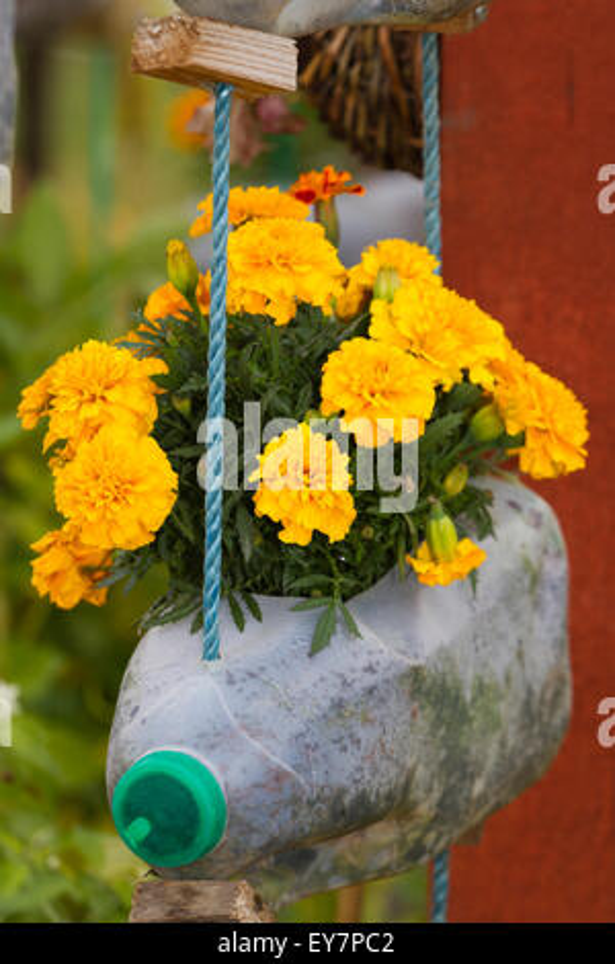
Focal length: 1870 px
the wooden plank at pixel (216, 56) z distance from camera - 62.9 cm
the wicker basket at pixel (367, 91) z distance from camera - 89.1 cm
the marigold flower at pixel (93, 392) z distance from camera - 66.0 cm
